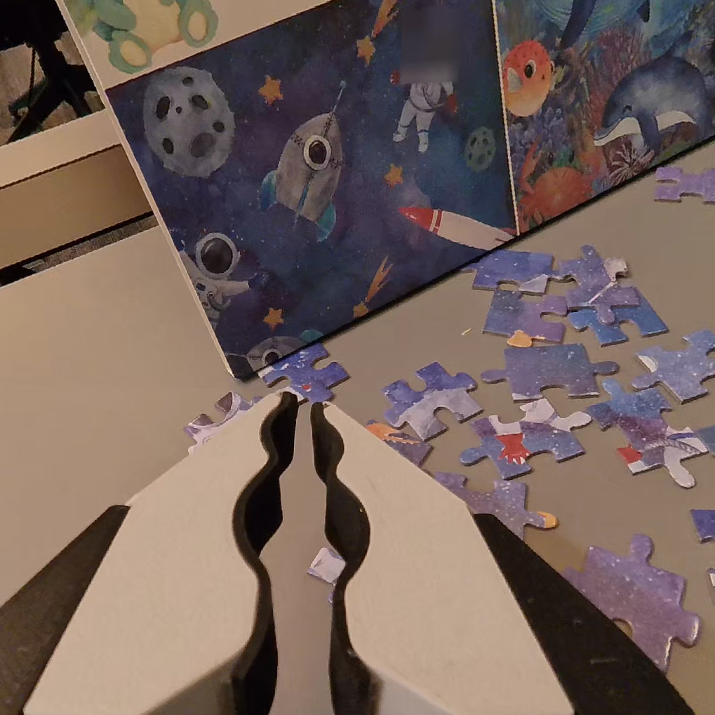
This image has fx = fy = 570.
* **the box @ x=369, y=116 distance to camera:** 9.3 in
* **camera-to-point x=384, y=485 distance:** 3.9 in
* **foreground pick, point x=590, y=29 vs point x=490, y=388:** Point x=490, y=388
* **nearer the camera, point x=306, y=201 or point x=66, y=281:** Point x=306, y=201
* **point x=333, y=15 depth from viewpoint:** 8.6 in
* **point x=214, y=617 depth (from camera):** 2.8 in
